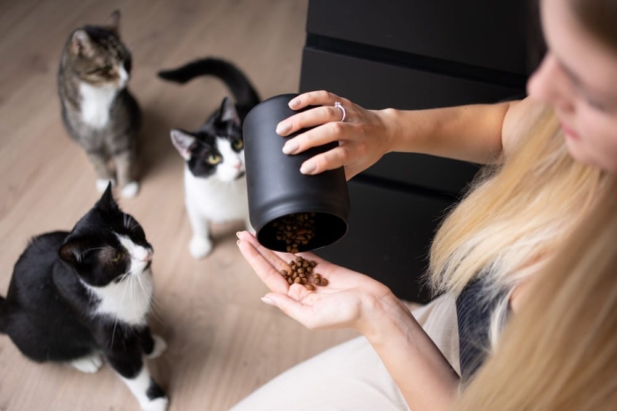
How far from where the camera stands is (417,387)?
2.22 feet

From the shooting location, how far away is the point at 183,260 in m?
1.43

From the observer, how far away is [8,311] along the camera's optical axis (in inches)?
42.2

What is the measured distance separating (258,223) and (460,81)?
0.57 meters

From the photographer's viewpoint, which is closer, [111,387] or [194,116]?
[111,387]

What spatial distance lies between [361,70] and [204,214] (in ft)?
1.98

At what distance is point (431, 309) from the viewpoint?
0.93m

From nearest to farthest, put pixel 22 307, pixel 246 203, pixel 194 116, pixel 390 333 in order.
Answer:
pixel 390 333
pixel 22 307
pixel 246 203
pixel 194 116

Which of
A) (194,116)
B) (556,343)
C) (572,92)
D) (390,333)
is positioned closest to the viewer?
(572,92)

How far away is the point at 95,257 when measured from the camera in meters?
0.89

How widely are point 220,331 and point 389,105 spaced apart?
0.72 meters

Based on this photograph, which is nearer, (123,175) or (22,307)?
(22,307)

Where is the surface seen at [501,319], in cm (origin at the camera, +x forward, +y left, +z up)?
(64, -25, -15)

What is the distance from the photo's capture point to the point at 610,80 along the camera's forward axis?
1.35 ft

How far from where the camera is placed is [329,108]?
27.1 inches

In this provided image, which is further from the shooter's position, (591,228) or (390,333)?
(390,333)

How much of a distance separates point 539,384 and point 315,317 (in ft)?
0.94

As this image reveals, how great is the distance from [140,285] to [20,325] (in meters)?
0.28

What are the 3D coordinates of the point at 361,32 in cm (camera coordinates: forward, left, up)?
(95, -10, 33)

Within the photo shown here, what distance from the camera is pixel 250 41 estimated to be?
2.03m

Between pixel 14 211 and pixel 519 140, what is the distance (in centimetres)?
137

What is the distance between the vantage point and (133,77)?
6.04 feet

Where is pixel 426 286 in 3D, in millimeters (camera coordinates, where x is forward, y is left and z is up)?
(1182, -276, -190)
